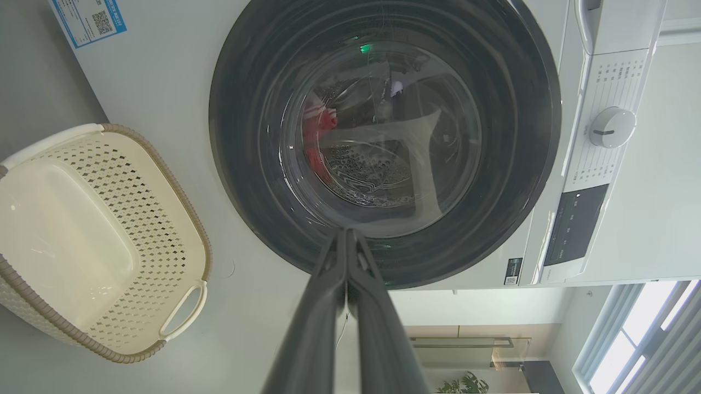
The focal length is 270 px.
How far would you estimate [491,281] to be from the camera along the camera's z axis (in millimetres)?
424

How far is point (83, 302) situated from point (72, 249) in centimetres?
8.0

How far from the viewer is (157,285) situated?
0.401 metres

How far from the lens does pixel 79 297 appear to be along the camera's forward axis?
37.1 cm

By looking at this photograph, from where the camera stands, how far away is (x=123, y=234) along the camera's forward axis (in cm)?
42.8

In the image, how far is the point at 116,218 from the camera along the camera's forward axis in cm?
41.5

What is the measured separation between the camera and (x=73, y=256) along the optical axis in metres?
0.375

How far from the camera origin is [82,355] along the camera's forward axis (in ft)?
1.236

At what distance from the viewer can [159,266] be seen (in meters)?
0.421

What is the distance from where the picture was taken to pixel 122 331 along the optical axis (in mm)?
336

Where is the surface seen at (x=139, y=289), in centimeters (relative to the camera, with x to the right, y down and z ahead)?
(-32.0, 14.6, 39.6)

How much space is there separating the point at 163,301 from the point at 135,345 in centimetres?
6.8

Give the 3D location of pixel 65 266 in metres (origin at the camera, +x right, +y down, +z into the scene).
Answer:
(-0.411, 0.105, 0.364)

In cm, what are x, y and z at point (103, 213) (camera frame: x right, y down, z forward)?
(-38.9, 3.1, 40.7)
